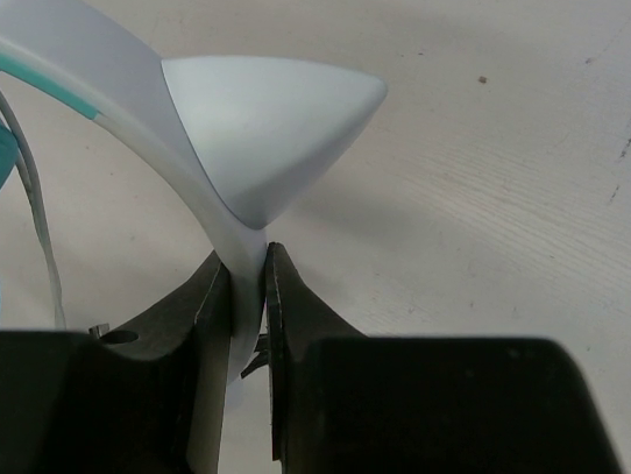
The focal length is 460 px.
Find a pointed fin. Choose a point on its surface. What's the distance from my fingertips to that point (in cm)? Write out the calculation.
Where the fingertips would meet: at (252, 252), depth ≈ 14.9 cm
Pointed fin: at (271, 113), depth ≈ 10.3 cm
Ahead = object depth − fingertip depth = 10.3 − 14.9 = -4.6 cm
Right of the fingertips ≈ 0.6 cm
Down from the fingertips ≈ -3.6 cm
Total distance = √(ahead² + right² + down²) = √((-4.6)² + 0.6² + (-3.6)²) = 5.9 cm
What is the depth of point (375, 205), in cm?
39.8
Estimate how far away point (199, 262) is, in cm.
46.6
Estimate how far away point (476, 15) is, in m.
0.374
